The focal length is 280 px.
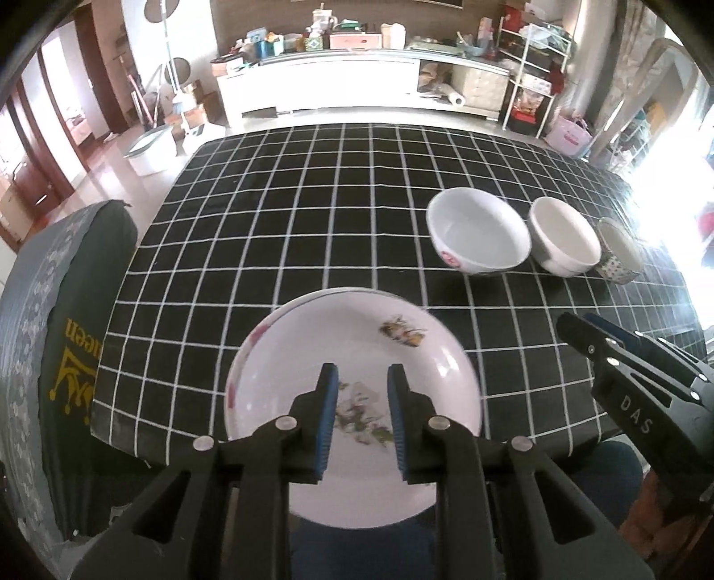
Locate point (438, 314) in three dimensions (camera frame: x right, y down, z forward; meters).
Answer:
(0.077, 0.016, 0.262)

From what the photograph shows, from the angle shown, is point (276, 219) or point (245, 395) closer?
point (245, 395)

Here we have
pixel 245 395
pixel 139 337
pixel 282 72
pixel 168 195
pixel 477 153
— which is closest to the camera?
pixel 245 395

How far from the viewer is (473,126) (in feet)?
4.323

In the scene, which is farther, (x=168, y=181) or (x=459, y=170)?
(x=168, y=181)

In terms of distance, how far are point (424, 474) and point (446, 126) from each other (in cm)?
167.0

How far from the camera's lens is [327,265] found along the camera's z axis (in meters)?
0.290

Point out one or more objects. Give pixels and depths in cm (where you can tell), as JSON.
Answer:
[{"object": "small patterned bowl", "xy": [618, 252]}, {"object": "dark cover", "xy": [67, 312]}, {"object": "plain white bowl", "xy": [565, 237], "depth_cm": 28.7}]

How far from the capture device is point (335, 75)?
112.9 cm

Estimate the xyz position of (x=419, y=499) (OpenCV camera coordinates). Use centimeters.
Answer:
(4.1, 14.1, 15.0)

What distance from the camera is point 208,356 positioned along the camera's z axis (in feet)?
0.777

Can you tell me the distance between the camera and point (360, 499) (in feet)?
0.521

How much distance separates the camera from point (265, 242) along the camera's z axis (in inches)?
12.02

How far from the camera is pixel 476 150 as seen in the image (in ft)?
1.383

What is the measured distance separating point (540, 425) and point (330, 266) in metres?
0.275

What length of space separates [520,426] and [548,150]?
0.607 meters

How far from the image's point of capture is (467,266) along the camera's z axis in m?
0.237

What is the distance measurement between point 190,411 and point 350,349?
168mm
